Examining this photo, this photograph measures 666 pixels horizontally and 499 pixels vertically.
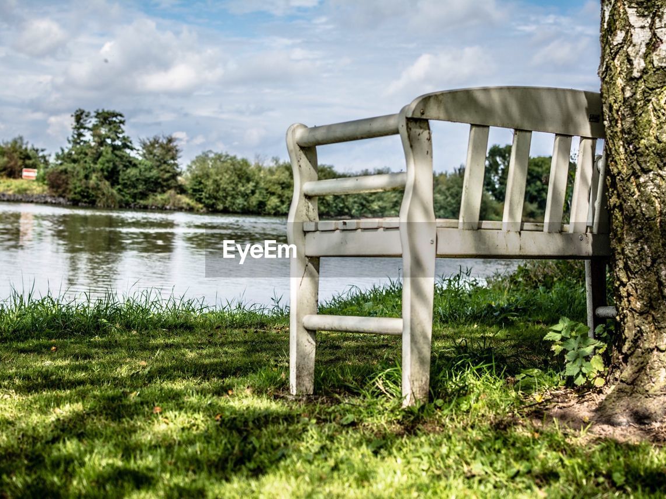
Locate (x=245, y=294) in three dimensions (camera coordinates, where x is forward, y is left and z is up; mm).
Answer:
(10121, 1302, -677)

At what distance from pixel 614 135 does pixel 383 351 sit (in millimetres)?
2403

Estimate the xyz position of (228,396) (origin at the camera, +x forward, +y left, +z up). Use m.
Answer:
(3.19, 0.49, -0.69)

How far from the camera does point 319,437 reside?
8.37 ft

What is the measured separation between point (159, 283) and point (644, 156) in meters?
9.12

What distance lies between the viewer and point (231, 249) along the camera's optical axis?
17.8 meters

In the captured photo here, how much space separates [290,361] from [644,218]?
66.2 inches

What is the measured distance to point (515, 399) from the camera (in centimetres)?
293

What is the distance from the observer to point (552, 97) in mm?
3192

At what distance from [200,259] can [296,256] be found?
12049mm

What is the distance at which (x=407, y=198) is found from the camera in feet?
8.88

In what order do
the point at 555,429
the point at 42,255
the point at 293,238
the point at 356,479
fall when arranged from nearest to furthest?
the point at 356,479, the point at 555,429, the point at 293,238, the point at 42,255

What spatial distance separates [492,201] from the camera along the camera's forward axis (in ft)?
117

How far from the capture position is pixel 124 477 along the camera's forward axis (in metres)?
2.18

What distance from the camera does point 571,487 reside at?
2.18 metres

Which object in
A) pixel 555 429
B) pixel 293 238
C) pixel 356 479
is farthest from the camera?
pixel 293 238

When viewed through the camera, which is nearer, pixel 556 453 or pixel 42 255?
pixel 556 453

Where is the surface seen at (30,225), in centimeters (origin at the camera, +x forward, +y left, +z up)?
(2355, 1058, 85)

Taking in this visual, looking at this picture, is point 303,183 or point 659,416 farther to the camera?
point 303,183

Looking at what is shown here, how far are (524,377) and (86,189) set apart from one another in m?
49.1

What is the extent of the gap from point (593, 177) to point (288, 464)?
221cm

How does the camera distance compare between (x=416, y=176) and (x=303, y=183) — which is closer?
(x=416, y=176)

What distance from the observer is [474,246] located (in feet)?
9.51
